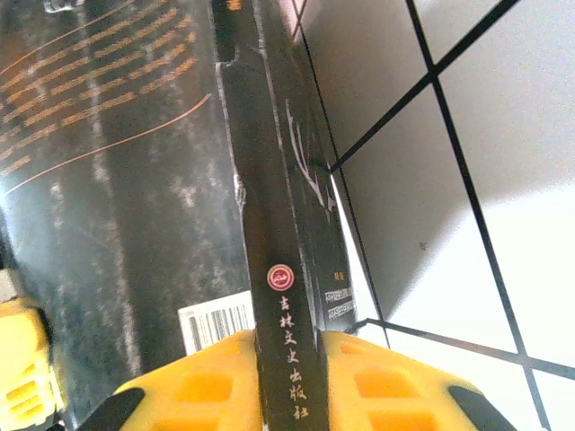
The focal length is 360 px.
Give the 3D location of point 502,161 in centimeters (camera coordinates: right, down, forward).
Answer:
(6.4, -1.7, 10.4)

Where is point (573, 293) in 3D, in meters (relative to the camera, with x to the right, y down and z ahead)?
(0.075, 0.019, 0.092)

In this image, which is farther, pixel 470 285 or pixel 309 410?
pixel 470 285

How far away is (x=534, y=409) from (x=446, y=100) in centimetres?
10.4

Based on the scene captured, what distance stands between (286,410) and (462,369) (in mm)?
108

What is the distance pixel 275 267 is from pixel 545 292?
3.23 inches

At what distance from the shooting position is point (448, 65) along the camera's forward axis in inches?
4.57

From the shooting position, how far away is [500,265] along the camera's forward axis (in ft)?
0.37

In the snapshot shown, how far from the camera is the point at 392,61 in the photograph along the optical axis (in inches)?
5.72

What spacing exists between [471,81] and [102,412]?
125 mm

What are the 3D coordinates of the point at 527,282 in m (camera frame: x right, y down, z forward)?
(0.071, 0.019, 0.104)

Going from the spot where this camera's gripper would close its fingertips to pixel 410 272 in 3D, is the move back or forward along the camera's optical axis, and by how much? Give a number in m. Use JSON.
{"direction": "forward", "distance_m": 0.074}

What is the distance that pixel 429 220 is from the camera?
144 mm

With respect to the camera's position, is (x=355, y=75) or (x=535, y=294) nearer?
(x=535, y=294)

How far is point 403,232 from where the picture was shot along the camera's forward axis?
0.17 m

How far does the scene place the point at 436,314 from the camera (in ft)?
0.50

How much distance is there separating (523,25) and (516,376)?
10.6cm

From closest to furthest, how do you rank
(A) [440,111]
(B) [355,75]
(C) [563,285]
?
(C) [563,285], (A) [440,111], (B) [355,75]

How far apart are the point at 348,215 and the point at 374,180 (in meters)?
0.04

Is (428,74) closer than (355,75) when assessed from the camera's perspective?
Yes

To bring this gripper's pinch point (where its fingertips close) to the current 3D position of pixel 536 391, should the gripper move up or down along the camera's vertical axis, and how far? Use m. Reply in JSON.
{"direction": "down", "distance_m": 0.019}

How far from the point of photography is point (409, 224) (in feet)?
0.52

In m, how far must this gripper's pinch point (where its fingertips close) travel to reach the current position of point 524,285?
0.07

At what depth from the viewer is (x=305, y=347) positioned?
6.8cm

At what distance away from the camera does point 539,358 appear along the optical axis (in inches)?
4.18

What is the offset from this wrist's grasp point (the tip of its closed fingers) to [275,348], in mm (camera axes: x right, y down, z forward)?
(-4, -10, -25)

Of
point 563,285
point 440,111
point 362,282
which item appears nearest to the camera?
point 563,285
